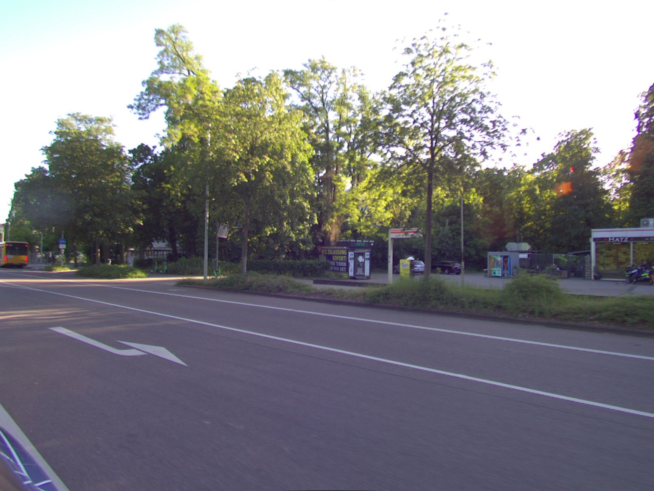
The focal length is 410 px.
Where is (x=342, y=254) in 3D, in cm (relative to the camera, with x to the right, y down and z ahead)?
(142, 75, 3597)

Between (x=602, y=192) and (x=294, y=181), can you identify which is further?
(x=602, y=192)

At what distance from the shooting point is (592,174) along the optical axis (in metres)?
48.1

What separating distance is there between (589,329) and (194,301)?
39.3ft

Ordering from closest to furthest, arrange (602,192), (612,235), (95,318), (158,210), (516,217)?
(95,318) < (612,235) < (158,210) < (602,192) < (516,217)

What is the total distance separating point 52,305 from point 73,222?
2218 centimetres

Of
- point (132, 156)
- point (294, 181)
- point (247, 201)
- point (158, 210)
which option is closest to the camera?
point (247, 201)

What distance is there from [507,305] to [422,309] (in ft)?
8.15

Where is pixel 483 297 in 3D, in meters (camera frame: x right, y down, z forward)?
(4.67, 1.51, 12.07)

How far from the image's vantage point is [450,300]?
1241cm

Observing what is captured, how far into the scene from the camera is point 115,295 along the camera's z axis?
1645 centimetres

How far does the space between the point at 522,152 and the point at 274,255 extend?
25.7m

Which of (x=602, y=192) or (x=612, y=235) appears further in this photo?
(x=602, y=192)

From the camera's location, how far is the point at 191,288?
71.2 feet

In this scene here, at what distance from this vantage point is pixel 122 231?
34983mm

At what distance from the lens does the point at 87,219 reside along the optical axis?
30379mm

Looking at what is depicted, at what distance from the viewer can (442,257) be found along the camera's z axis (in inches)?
1954

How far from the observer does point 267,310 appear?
12152 mm

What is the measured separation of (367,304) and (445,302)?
2.74 metres

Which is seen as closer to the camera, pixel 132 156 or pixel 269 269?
pixel 269 269

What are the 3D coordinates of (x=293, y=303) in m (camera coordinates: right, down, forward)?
(-1.21, 2.04, 14.74)

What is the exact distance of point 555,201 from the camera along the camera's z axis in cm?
5160

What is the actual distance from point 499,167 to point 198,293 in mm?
13888
